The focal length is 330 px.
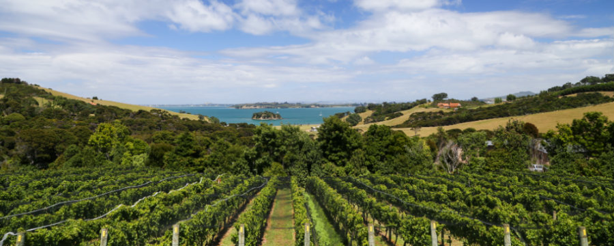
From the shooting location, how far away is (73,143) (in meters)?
50.4

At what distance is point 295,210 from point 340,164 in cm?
1944

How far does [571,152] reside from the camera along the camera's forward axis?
2939 cm

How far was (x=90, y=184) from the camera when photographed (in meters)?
19.2

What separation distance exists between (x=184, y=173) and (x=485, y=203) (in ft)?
73.1

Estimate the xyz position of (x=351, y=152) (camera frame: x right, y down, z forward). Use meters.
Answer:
(4.62, 3.07, 34.22)

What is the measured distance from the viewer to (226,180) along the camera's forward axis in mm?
22984

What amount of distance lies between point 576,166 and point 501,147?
656cm

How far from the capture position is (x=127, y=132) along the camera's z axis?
58312mm

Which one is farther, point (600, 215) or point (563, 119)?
point (563, 119)

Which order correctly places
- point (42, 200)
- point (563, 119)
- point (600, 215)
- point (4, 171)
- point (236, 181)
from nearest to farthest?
1. point (600, 215)
2. point (42, 200)
3. point (236, 181)
4. point (4, 171)
5. point (563, 119)

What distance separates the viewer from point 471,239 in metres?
9.94

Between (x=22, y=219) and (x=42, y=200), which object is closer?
(x=22, y=219)

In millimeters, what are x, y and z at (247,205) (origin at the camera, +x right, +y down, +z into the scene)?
(-3374, 4700, 18938)

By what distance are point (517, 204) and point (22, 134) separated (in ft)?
193

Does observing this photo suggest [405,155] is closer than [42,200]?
No

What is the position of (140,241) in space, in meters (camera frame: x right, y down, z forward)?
(-5.42, 3.84, 10.76)

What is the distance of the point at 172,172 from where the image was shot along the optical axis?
90.5ft

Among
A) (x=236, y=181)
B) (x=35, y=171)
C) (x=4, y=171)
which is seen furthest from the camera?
(x=4, y=171)

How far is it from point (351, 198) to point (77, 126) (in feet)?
215

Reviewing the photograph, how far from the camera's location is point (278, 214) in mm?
16688

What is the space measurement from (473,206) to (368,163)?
1786 centimetres

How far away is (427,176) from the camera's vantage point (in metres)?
23.5
